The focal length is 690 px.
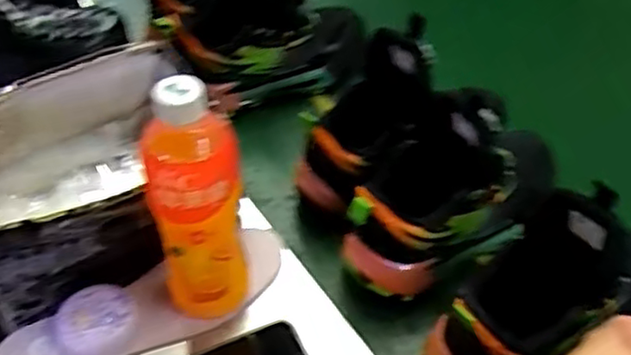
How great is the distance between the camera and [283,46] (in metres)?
0.770

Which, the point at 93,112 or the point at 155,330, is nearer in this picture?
the point at 155,330

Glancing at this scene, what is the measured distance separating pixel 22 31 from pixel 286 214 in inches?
12.00

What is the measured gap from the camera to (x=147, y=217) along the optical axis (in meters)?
0.540

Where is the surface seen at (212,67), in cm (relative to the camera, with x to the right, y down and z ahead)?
(-11.1, -11.9, 73.8)

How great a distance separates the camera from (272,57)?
76.6 centimetres

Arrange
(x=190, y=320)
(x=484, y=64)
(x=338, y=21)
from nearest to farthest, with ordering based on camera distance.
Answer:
(x=190, y=320) → (x=338, y=21) → (x=484, y=64)

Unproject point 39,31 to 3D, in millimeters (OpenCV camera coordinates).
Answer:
(-258, -136, 635)

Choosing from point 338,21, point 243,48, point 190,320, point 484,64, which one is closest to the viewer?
point 190,320

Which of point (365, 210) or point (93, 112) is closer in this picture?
point (365, 210)

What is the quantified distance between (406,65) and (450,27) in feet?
3.037

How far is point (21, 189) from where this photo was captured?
0.606 meters

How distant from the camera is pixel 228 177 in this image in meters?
0.463

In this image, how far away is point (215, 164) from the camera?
452 millimetres

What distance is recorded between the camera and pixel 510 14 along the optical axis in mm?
1433

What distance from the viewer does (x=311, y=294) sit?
0.595m

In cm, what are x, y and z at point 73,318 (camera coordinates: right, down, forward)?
(-19.2, 11.2, 54.3)

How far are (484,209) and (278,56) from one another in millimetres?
302

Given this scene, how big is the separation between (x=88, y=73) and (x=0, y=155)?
0.106 m

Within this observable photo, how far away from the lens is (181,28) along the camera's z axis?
724mm

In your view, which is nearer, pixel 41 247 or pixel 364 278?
pixel 41 247

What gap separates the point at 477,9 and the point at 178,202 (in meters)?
1.140

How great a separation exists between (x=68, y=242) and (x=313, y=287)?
0.207 meters
